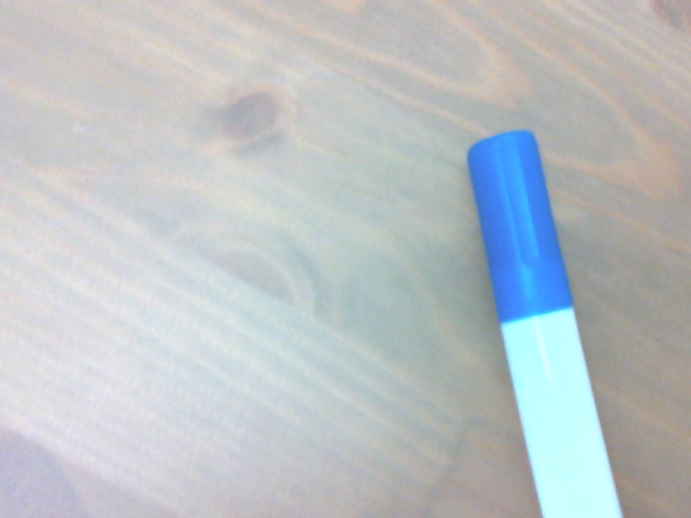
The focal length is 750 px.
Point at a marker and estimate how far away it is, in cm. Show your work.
Position in the image: (574, 481)
Endpoints: (511, 376), (584, 359)
Apparent size = √((584 - 511)² + (376 - 359)²) = 75 px
Actual size ≈ 1.5 cm
Distance = focal length · actual size / apparent size = 750 · 1.5 / 75 = 15.0 cm
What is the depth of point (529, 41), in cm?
17.2
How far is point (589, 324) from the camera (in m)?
0.170
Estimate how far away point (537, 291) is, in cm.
14.9
